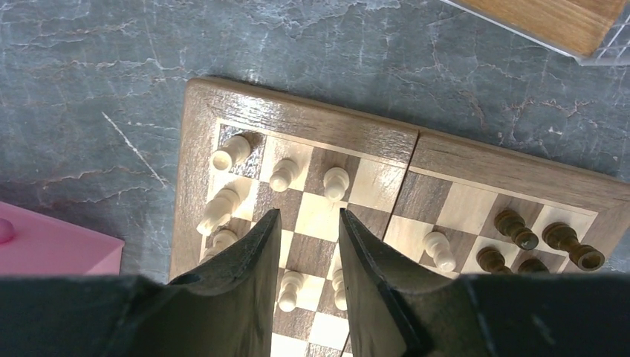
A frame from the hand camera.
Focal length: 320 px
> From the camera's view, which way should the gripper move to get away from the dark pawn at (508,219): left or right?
left
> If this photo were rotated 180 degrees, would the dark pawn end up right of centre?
no
